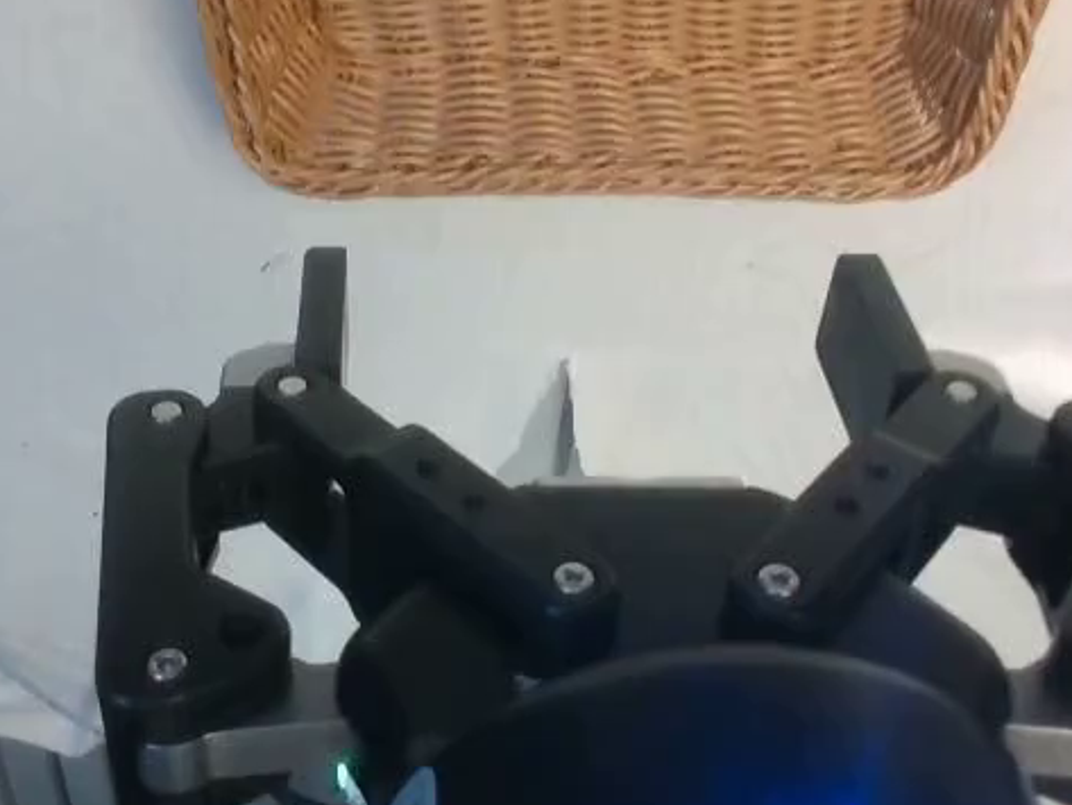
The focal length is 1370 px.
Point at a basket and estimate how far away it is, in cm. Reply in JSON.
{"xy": [619, 44], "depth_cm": 55.7}
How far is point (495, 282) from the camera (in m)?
0.659
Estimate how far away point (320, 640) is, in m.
0.849
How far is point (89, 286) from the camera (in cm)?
67.0
